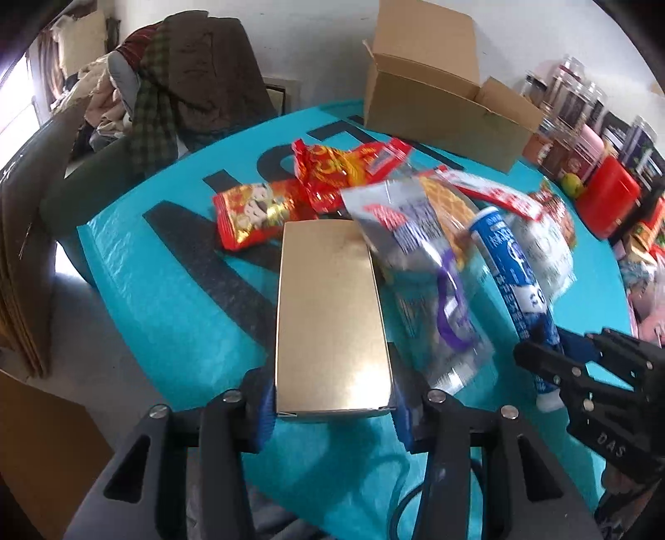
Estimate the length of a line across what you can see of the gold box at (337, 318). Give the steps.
Physical span ≈ 4.3 cm
Edge pixels: (276, 321), (382, 316)
Apparent span = √((382 − 276)² + (321 − 316)²) = 106 px
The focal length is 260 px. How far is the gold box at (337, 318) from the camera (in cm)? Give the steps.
Distance = focal length × physical span / apparent span = 260 × 4.3 / 106 = 10.5 cm
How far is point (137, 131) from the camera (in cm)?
40.2
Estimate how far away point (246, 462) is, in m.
0.095
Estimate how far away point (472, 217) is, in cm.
17.7
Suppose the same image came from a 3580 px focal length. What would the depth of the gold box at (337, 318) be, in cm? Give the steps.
Distance = focal length × physical span / apparent span = 3580 × 4.3 / 106 = 145.2 cm
